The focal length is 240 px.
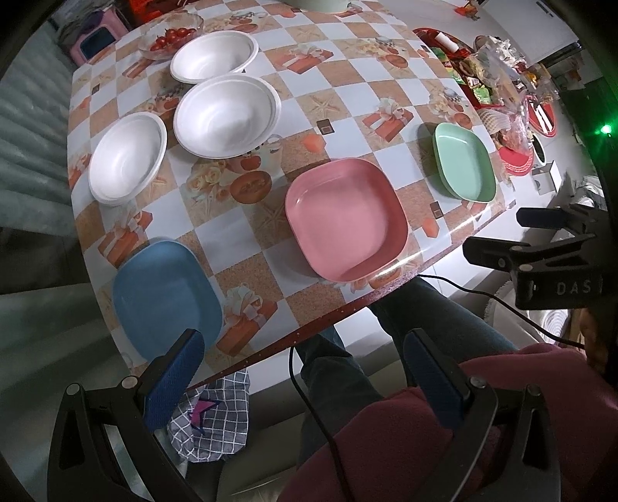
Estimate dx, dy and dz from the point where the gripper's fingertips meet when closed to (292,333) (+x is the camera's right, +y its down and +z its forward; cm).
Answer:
(-1.3, 5.3, 15.7)

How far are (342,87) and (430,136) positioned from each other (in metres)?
0.164

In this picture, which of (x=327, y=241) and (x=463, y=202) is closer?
(x=327, y=241)

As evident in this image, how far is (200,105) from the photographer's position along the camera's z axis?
0.789ft

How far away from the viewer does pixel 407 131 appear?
0.307 m

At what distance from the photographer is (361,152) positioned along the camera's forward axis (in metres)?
0.297

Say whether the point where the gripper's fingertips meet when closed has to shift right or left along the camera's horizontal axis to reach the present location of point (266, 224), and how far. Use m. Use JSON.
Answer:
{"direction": "left", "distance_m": 0.044}

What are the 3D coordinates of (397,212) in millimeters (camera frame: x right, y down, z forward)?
(121, -65, 284)

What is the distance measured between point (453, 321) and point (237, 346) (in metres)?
0.313

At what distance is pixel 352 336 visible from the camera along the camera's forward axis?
863 millimetres

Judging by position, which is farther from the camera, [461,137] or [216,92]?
[461,137]

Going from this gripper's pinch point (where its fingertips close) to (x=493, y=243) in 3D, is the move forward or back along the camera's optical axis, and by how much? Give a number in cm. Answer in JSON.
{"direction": "back", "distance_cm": 2.4}

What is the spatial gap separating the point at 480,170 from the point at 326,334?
527 millimetres

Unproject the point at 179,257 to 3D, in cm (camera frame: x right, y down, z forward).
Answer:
(-14.8, -0.6, 25.5)

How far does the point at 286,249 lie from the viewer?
0.936ft

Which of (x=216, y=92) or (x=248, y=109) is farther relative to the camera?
(x=248, y=109)

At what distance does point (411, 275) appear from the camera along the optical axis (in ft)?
1.012

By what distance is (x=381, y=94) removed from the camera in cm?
30.0

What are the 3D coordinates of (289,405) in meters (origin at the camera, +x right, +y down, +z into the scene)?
(-0.052, 0.533, 0.775)

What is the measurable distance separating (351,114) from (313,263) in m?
0.227

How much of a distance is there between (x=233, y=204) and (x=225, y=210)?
0.013 m

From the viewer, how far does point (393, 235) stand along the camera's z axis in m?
0.292

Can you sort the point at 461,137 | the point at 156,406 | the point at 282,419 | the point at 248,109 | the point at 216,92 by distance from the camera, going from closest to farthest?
the point at 156,406, the point at 216,92, the point at 248,109, the point at 461,137, the point at 282,419

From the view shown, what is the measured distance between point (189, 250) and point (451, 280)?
3.412ft

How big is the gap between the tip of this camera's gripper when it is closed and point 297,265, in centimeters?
16.0

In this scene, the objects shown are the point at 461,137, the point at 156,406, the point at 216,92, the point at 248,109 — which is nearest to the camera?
the point at 156,406

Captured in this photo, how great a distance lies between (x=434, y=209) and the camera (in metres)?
0.312
